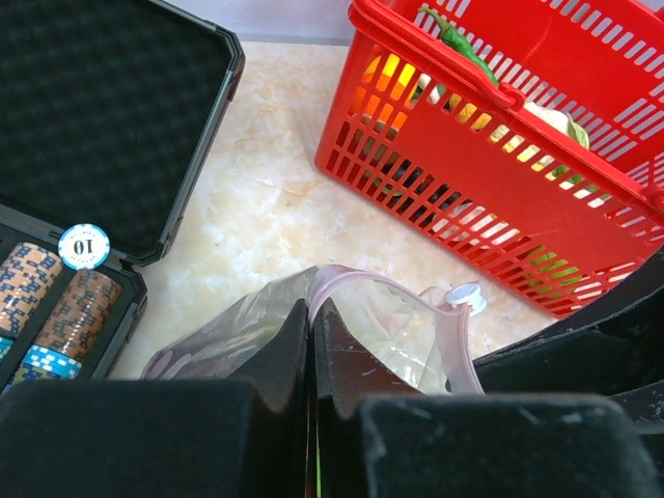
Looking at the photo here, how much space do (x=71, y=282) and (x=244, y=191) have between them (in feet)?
0.714

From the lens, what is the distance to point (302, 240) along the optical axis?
0.514 meters

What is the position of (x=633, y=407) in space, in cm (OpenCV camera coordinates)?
(9.7, 5.1, 14.7)

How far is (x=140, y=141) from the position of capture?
15.06 inches

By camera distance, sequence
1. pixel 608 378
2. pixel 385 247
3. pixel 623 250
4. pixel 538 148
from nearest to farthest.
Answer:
1. pixel 608 378
2. pixel 538 148
3. pixel 623 250
4. pixel 385 247

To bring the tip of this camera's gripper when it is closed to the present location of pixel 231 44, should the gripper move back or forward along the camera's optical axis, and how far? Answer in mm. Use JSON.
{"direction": "forward", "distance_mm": 208}

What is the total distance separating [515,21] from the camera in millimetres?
585

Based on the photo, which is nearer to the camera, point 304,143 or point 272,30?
point 304,143

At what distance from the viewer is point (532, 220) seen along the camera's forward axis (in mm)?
459

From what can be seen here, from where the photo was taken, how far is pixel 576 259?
477mm

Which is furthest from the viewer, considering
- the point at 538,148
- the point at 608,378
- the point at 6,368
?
the point at 538,148

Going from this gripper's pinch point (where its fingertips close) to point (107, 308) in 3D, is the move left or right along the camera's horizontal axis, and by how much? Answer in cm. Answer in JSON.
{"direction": "left", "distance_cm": 17.8}

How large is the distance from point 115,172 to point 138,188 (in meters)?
0.023

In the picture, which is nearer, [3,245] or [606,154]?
[3,245]

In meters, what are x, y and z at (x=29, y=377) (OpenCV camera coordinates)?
(-0.216, 0.092, 0.309)

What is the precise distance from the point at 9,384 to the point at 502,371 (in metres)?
0.327

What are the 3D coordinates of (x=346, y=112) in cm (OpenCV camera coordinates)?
(1.4, -13.8, 45.3)

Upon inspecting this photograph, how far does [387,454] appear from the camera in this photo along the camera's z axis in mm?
31

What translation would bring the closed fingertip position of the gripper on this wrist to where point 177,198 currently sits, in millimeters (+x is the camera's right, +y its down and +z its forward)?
(-125, -62, 226)

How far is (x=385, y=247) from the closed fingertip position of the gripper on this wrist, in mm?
408

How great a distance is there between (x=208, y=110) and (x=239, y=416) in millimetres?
381

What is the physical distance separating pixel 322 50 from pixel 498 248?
38.9cm

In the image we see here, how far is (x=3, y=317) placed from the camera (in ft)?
1.045

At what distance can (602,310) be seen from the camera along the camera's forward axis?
0.592ft

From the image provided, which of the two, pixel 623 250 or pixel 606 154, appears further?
pixel 606 154

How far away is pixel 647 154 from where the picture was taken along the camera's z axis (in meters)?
0.626

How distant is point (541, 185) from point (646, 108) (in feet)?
1.032
